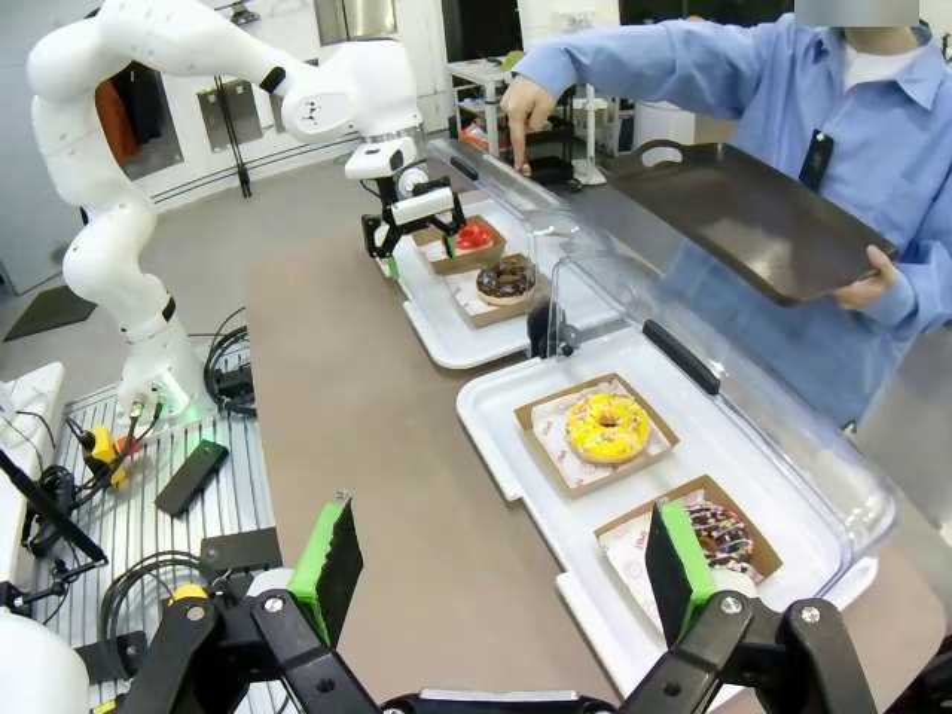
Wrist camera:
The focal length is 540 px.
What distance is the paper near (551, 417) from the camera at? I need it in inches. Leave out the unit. 24.8
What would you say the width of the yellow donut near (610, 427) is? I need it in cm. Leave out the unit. 9.2
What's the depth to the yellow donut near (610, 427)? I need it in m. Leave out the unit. 0.586
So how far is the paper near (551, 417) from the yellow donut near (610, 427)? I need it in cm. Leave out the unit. 7.6
